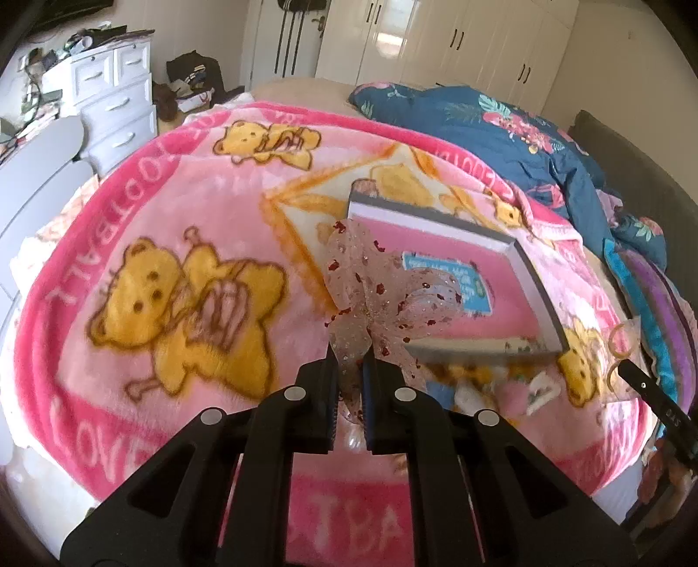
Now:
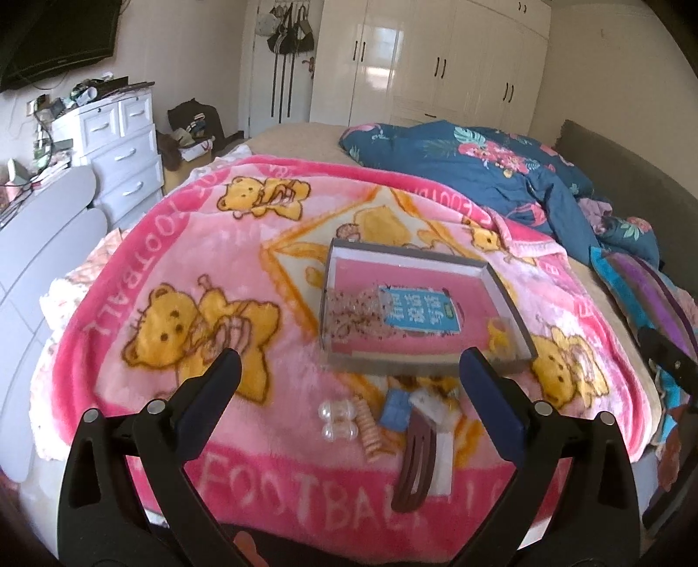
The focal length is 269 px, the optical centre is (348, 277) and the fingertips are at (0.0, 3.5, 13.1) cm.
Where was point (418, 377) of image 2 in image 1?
[450, 365]
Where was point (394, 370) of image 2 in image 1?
[425, 356]
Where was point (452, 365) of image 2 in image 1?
[486, 353]
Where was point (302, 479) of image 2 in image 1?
[319, 498]
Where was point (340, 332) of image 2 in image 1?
[359, 305]
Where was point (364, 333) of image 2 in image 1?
[388, 308]
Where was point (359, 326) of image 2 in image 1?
[382, 298]
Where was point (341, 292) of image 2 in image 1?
[360, 256]
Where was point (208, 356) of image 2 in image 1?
[193, 333]
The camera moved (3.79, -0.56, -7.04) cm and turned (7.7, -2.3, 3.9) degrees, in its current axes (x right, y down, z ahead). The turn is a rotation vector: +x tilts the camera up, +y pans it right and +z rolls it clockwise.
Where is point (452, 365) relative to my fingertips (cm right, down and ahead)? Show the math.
Match in image 1: (486, 353)
Lens distortion: too large to triangulate
Depth ≈ 28.2 cm
Right of the camera ≈ 11.9 cm
Down from the camera ≈ 10.1 cm
Offset = (right, down, depth) − fingertips = (11.9, 10.1, 28.2) − (0.0, 3.5, 13.1) = (11.9, 6.6, 15.1) cm
If I closed now, would that point be between the fingertips? no
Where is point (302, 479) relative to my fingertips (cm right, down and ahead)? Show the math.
Match in image 1: (319, 498)
Lens distortion: too large to triangulate
Depth ≈ 19.1 cm
Right of the camera ≈ -4.2 cm
Down from the camera ≈ 18.3 cm
Offset = (right, down, depth) − fingertips = (-4.2, 18.3, 19.1) − (0.0, 3.5, 13.1) = (-4.2, 14.8, 6.0) cm
If I closed now, would that point be between the fingertips? no
